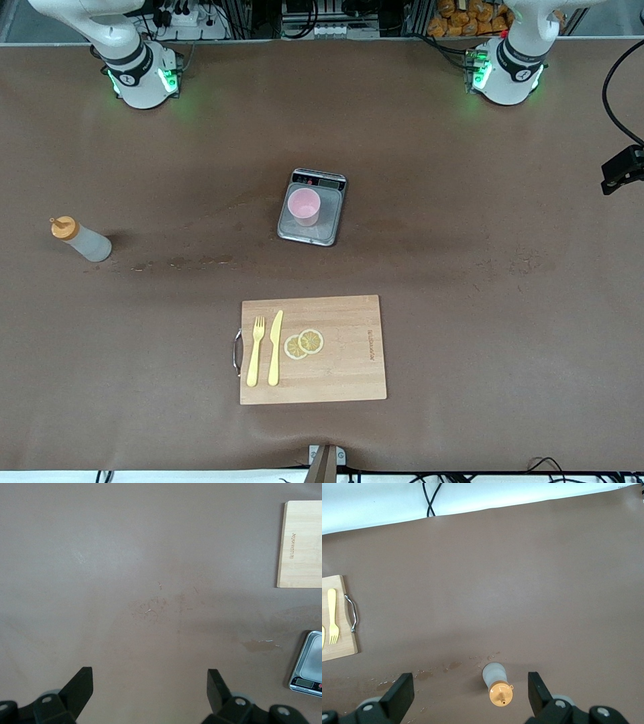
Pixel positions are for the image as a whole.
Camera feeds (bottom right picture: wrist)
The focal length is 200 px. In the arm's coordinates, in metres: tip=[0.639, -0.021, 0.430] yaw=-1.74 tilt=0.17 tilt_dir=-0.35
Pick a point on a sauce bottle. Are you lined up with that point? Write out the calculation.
Sauce bottle: pixel (496, 682)
Spot straight below the gripper: (475, 631)
Gap right in the image ≈ 0.050 m
Gap up in the image ≈ -0.108 m
Image right, in the arm's axes = (cos(yaw), sin(yaw)) = (cos(-1.74), sin(-1.74)) = (-0.168, -0.986)
Image up, in the arm's axes = (-sin(yaw), cos(yaw)) = (0.986, -0.168)
Move = gap right × image right + gap up × image up = 0.050 × (-0.168, -0.986) + (-0.108) × (0.986, -0.168) = (-0.115, -0.031) m
Goal = tip + move = (0.639, -0.021) + (-0.115, -0.031) = (0.524, -0.052) m
Length of the move = √((-0.115)² + (-0.031)²) = 0.119 m
Lined up (within 0.02 m)? 0.119 ≥ 0.02, so no
